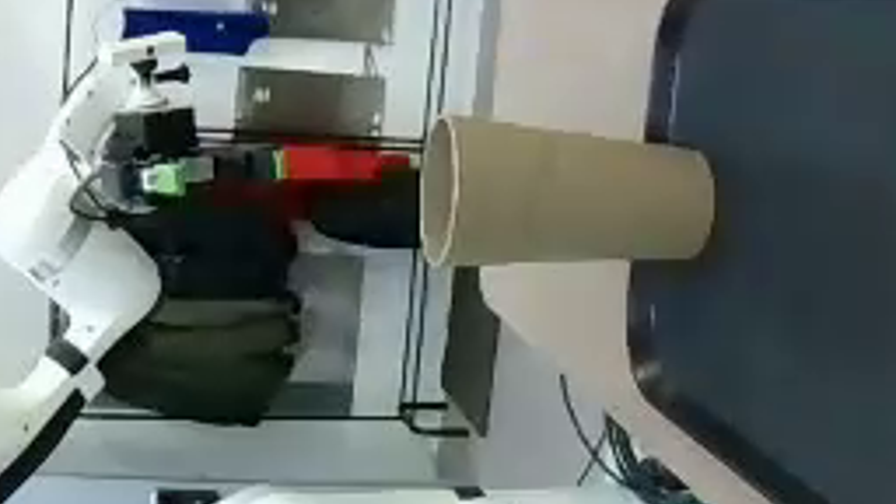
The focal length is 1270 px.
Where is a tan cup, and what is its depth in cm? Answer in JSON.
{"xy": [509, 197], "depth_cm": 67.4}
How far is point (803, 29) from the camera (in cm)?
61.4
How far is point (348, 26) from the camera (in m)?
4.34
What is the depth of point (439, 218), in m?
0.74
